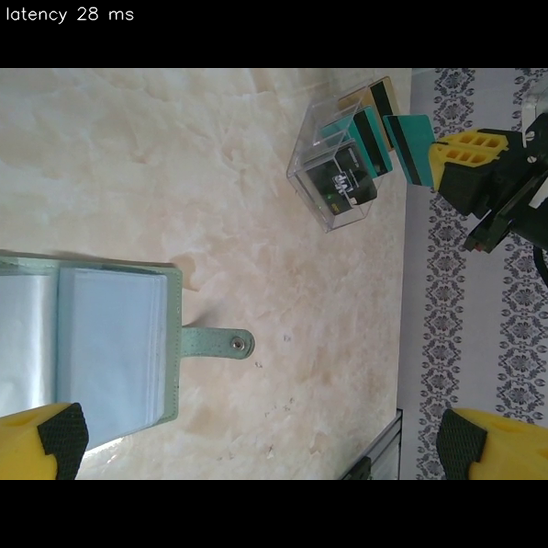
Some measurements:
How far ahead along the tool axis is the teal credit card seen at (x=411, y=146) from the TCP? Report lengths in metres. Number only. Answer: 0.317
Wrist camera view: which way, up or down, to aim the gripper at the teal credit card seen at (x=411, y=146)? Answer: up
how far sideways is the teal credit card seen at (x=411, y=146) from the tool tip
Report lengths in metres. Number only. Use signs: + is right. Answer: 0.149
